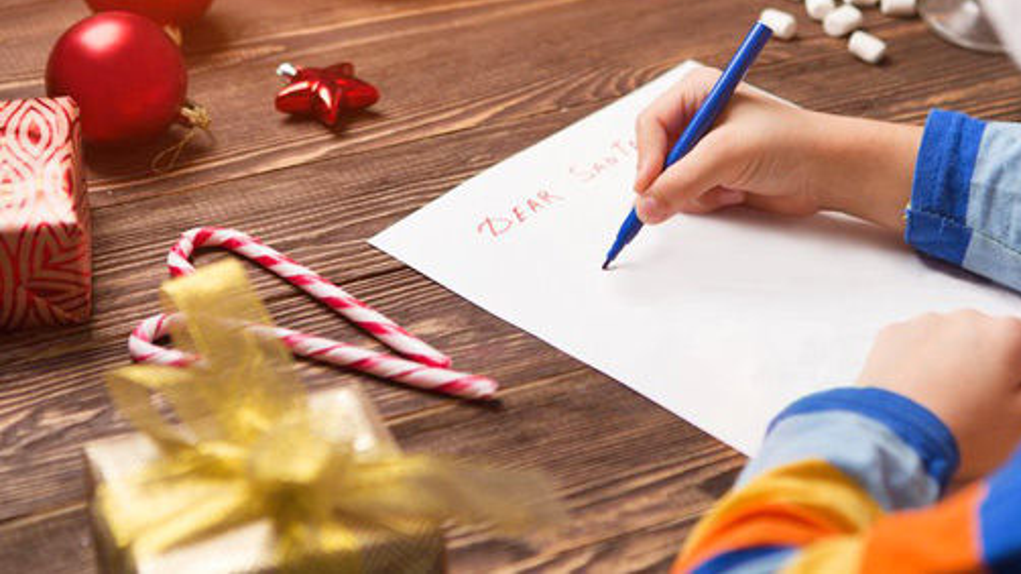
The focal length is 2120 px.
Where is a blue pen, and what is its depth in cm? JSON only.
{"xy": [700, 121], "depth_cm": 85.7}
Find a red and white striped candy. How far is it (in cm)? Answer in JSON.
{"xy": [310, 345], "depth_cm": 78.7}
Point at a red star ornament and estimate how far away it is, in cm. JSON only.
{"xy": [324, 92], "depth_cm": 91.4}
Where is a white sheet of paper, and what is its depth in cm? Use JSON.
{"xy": [684, 283], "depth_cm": 83.0}
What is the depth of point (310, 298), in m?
0.820
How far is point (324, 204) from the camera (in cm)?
87.0
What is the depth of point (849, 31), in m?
1.007
